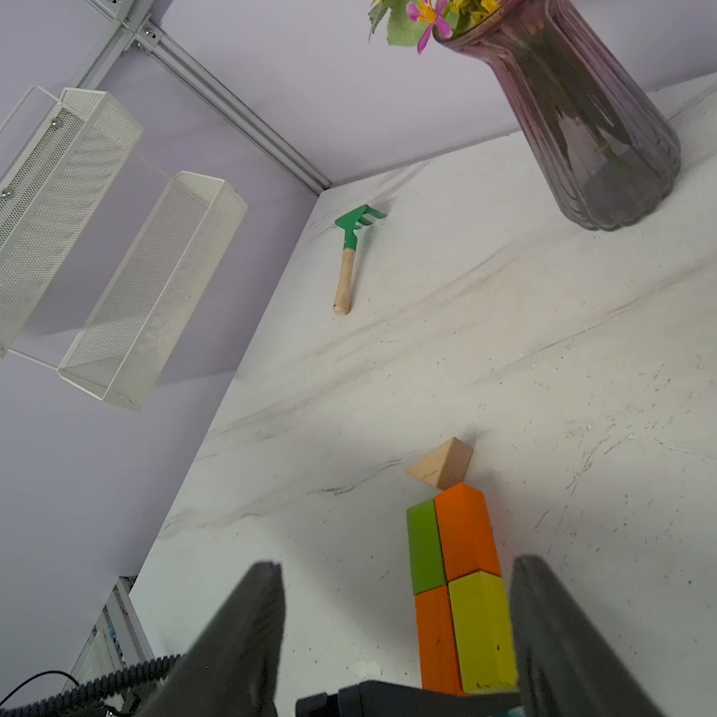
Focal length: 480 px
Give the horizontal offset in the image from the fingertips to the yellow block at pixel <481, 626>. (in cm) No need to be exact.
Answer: 6 cm right or so.
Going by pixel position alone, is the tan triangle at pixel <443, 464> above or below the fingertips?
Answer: In the 2D image, the tan triangle at pixel <443, 464> is above the fingertips.
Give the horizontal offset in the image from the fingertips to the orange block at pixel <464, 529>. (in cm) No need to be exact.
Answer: 5 cm right or so.
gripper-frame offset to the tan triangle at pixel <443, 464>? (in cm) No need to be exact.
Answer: Move the gripper 4 cm right, 19 cm down and 24 cm forward.
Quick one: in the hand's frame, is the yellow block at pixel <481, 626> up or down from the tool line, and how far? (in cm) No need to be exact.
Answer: For the arm to point straight at the yellow block at pixel <481, 626>, its up/down shift in the gripper's frame is 22 cm down.
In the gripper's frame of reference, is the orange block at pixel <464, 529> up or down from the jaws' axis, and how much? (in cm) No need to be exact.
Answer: Move the gripper 20 cm down.
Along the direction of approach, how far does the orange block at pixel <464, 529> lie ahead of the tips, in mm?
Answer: 188 mm in the pointing direction.
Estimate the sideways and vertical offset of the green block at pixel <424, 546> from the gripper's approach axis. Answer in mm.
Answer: To center the green block at pixel <424, 546> on the tool axis, the gripper moves 24 mm right and 230 mm down.
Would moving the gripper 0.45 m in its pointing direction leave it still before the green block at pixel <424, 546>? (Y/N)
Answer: N
